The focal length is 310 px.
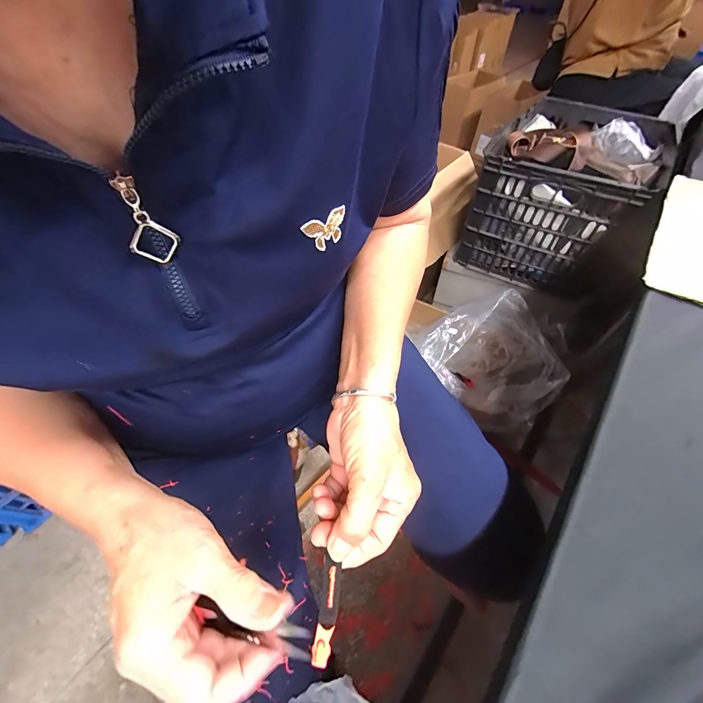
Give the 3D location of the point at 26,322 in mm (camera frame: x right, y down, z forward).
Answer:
(-158, -14, 150)

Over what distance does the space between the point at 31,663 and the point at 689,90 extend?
6.900ft

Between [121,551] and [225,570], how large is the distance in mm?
61

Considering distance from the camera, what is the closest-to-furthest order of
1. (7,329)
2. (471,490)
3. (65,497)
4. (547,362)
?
1. (7,329)
2. (65,497)
3. (471,490)
4. (547,362)

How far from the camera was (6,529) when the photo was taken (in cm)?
84.7

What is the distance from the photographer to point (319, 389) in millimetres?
320

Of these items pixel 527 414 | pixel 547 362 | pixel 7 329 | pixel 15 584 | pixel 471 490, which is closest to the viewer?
pixel 7 329

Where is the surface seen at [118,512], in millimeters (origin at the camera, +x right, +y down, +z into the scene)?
(-145, 100, 193)

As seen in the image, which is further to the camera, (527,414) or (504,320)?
(504,320)

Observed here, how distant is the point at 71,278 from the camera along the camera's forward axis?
0.147m

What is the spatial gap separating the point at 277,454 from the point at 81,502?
20.4 centimetres

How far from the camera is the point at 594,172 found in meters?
0.602

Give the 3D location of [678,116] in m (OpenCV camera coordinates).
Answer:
(0.813, -0.584, 0.769)

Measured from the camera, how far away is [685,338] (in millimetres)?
307

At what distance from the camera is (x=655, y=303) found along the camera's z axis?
1.096 feet

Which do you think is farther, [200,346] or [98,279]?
[200,346]

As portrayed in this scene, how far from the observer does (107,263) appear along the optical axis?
15.3 centimetres

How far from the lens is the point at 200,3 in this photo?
0.106 metres

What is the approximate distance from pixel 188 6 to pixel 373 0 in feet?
0.266

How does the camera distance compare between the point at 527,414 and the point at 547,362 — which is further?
the point at 547,362

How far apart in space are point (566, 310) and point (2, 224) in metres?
0.923

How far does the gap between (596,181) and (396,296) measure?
0.588 meters

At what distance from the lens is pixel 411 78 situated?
6.80 inches
